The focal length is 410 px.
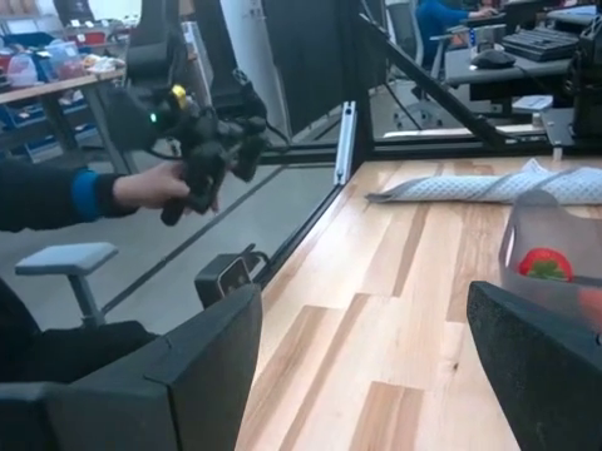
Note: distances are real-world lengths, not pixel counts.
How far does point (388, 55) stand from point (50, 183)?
50.4 centimetres

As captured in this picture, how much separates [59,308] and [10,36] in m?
3.406

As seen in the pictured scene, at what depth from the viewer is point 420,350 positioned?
308 millimetres

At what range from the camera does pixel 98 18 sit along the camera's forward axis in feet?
15.037

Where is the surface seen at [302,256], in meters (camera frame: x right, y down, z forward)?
(0.003, 0.035, 0.469)

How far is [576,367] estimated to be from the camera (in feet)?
0.208

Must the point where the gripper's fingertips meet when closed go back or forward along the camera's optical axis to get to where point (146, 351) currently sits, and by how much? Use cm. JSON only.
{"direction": "back", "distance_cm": 3.8}

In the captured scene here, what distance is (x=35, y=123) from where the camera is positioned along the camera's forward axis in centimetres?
370.9

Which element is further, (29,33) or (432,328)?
(29,33)

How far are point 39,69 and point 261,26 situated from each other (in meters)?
1.840

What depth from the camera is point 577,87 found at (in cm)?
55.6

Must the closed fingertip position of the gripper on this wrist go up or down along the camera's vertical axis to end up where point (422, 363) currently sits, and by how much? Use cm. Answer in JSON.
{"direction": "down", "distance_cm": 8.4}

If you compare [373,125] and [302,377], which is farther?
[373,125]

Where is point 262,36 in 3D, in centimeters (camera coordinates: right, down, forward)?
(-34.6, -173.3, 376.8)

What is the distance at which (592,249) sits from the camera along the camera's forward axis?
326 millimetres

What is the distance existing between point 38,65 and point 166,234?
56.48 inches

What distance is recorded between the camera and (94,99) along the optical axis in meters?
3.223

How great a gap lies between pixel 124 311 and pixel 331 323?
1.908m

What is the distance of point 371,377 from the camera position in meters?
0.294

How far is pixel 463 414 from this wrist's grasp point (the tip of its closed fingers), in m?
0.197

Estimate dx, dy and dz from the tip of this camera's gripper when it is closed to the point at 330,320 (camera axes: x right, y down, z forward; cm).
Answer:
(0.9, 6.5, 25.2)

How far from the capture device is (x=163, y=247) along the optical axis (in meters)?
2.574

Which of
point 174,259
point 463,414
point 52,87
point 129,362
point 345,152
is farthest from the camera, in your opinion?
point 52,87

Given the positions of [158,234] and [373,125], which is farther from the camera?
[158,234]

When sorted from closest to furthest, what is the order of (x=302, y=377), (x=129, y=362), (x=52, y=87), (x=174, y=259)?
(x=129, y=362) < (x=302, y=377) < (x=174, y=259) < (x=52, y=87)

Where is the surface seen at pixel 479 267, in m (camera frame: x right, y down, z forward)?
(0.174, 0.041, 0.384)

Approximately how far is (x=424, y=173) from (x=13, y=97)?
9.015ft
